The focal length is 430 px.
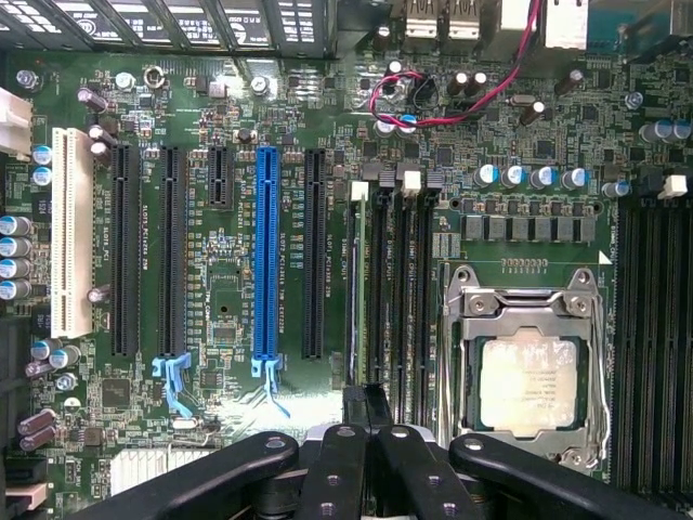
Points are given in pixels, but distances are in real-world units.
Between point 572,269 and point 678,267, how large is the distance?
5.0 centimetres

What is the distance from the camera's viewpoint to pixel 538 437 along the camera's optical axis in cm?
18.9

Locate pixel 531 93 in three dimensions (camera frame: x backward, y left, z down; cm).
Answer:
(-19.3, -8.5, -7.8)

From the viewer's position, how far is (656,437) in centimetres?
19.6

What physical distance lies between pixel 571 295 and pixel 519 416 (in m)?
0.059

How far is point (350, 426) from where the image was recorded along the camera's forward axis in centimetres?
11.3

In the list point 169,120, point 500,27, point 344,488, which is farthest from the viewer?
point 169,120

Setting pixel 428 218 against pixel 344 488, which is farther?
pixel 428 218

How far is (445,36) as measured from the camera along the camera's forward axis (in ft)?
0.583

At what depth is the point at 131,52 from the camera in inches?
7.28

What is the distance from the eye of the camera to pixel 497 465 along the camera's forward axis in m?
0.094

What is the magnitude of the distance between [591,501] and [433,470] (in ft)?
0.097

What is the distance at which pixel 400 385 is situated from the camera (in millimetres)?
191

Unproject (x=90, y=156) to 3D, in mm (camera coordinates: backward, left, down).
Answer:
(-181, 109, -46)

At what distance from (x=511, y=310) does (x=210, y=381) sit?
138 millimetres

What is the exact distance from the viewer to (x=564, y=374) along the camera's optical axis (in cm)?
18.9

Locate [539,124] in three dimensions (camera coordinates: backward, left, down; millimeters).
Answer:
(-193, -89, -64)

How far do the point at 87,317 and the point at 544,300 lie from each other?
0.658ft

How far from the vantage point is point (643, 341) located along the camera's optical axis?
19.4cm

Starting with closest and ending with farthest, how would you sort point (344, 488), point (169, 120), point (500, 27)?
point (344, 488)
point (500, 27)
point (169, 120)

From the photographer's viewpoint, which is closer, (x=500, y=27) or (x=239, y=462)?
(x=239, y=462)

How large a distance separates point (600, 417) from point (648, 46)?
0.167 meters

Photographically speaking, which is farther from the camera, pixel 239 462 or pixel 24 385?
pixel 24 385
